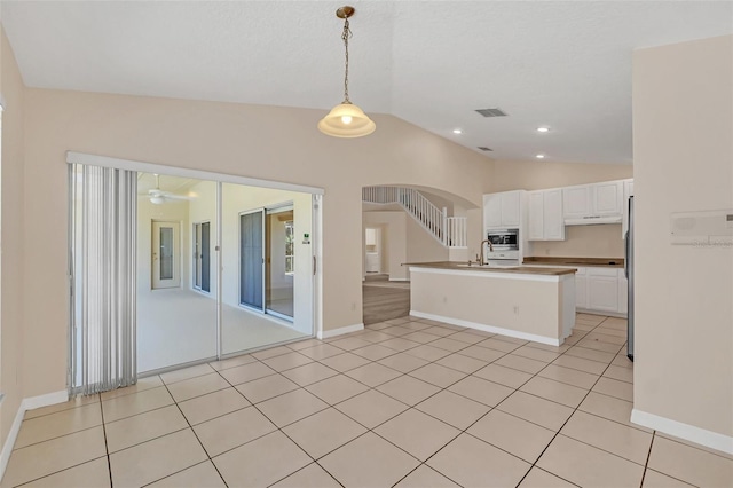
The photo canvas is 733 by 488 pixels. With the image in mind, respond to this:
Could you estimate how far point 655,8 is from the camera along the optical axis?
220 cm

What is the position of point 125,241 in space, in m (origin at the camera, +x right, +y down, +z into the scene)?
(-2.32, -0.03, 3.23)

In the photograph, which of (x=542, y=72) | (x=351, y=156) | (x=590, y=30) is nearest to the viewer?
(x=590, y=30)

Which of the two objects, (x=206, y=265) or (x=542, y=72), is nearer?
(x=542, y=72)

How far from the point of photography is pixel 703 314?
7.60 ft

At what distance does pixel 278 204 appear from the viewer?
540cm

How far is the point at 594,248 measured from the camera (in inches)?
267

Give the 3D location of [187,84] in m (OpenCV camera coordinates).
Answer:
(-1.78, -1.59, 3.34)

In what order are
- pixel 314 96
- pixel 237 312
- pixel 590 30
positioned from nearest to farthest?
pixel 590 30 < pixel 314 96 < pixel 237 312

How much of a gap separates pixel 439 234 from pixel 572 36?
833cm

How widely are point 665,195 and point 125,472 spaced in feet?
13.2

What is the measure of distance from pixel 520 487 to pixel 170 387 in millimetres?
3046

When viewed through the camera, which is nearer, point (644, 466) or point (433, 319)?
point (644, 466)

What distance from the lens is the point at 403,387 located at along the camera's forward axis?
125 inches

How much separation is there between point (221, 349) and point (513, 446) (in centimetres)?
331

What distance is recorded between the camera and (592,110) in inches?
165

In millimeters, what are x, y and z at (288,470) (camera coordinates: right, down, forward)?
(-474, 1367, 2031)

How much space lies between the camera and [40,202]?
9.26 ft

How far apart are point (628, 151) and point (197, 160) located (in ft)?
22.0

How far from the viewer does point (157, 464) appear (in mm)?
2088

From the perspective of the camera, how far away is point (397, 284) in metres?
11.2

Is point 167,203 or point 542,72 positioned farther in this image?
point 167,203

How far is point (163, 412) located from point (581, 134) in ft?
20.5
